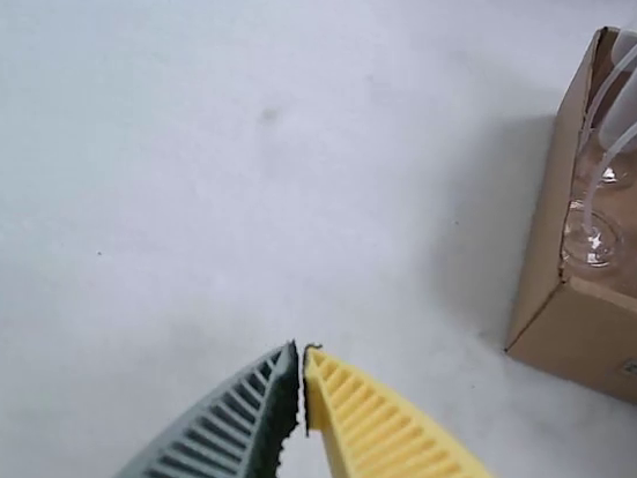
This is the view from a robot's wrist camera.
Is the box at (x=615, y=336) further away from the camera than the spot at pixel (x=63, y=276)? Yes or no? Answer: No.
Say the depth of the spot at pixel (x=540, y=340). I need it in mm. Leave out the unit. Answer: 179
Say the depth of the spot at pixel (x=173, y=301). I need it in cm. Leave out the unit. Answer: 20.2
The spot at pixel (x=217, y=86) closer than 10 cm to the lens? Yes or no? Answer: No.
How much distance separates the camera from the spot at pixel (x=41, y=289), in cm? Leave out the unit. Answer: 20.3
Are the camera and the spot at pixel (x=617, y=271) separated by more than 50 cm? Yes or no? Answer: No.
